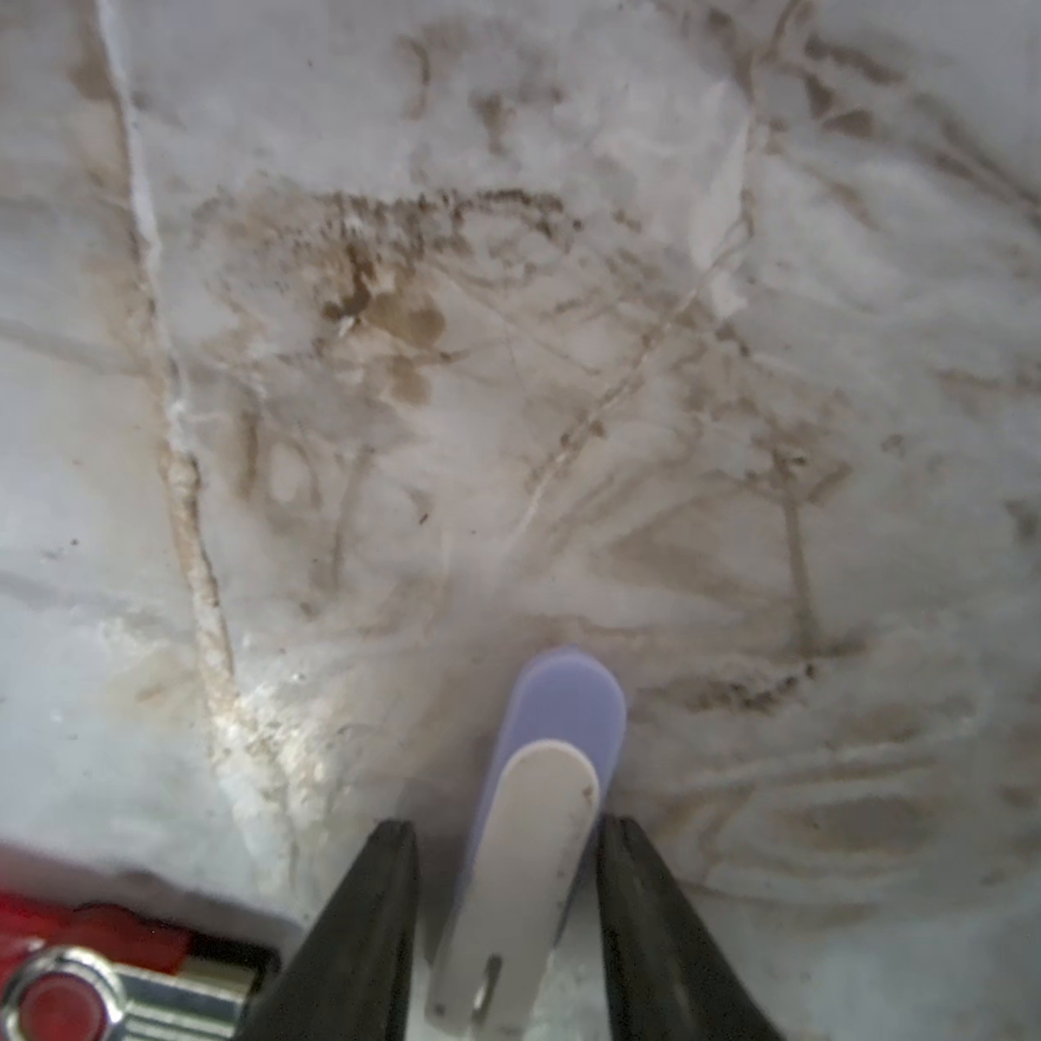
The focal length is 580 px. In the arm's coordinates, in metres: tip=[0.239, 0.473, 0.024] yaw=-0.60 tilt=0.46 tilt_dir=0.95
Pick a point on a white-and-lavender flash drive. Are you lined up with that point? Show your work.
White-and-lavender flash drive: pixel (536, 855)
Going straight down, the gripper lands at: (514, 850)
Offset right in the picture ~ 0.003 m
Offset up in the picture ~ 0.003 m
Picture right, in the arm's axes = (cos(yaw), sin(yaw)) = (cos(-0.60), sin(-0.60)) = (0.825, -0.565)
Picture up, in the arm's axes = (-sin(yaw), cos(yaw)) = (0.565, 0.825)
Move = offset right * picture right + offset up * picture up = 0.003 * (0.825, -0.565) + 0.003 * (0.565, 0.825) = (0.004, 0.001) m
Target = tip + move = (0.239, 0.473) + (0.004, 0.001) = (0.243, 0.474) m
Distance to move = sqrt(0.004**2 + 0.001**2) = 0.004 m
Lined up (within 0.02 m)? 0.004 < 0.02, so yes
